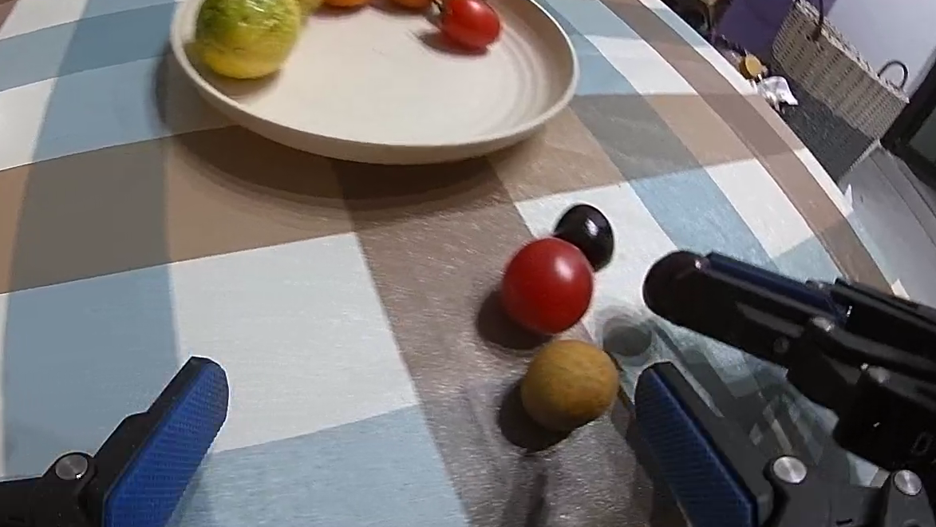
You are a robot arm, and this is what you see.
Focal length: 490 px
To fit around the red tomato at (547, 283), the fingers should spread 3.1 centimetres.
Of the woven basket at (840, 136) and the red tomato at (547, 283), nearest the camera position is the red tomato.
The segment joining the woven basket at (840, 136) and the red tomato at (547, 283) has a length of 124.6 centimetres.
